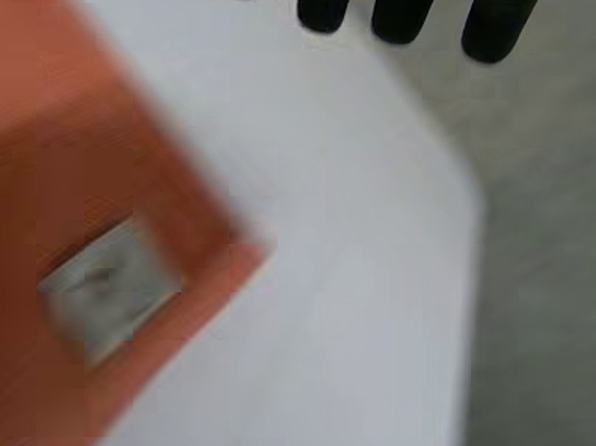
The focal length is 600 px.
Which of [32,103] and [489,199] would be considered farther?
[489,199]

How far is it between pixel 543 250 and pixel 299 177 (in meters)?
0.41

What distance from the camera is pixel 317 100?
17.42 inches

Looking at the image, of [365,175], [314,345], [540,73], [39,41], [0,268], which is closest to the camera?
[0,268]

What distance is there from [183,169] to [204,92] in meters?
0.07

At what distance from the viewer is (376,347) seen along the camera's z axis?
33.9cm

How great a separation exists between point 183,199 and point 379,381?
0.481ft

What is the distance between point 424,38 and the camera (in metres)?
0.61

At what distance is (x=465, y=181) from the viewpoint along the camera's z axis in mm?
642

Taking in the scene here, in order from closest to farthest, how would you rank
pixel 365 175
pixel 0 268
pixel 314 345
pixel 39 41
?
pixel 0 268
pixel 39 41
pixel 314 345
pixel 365 175

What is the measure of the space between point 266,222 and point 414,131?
1.030ft

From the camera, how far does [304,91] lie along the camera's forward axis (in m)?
0.43

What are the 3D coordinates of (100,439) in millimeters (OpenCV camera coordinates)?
(-63, 70, 185)

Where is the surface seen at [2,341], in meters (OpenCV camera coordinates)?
(-0.091, 0.037, 0.173)

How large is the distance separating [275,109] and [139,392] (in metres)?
0.23

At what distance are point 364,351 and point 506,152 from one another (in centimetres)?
38.5

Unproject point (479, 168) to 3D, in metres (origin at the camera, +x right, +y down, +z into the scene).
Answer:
(0.190, -0.059, 0.656)

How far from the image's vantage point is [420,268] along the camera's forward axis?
438 mm

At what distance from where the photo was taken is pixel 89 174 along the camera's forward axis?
0.23 m

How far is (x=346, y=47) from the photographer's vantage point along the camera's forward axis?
555 mm

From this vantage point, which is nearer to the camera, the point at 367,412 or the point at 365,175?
the point at 367,412

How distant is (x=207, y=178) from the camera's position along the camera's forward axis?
0.950 ft

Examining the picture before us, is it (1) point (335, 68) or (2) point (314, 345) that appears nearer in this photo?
(2) point (314, 345)
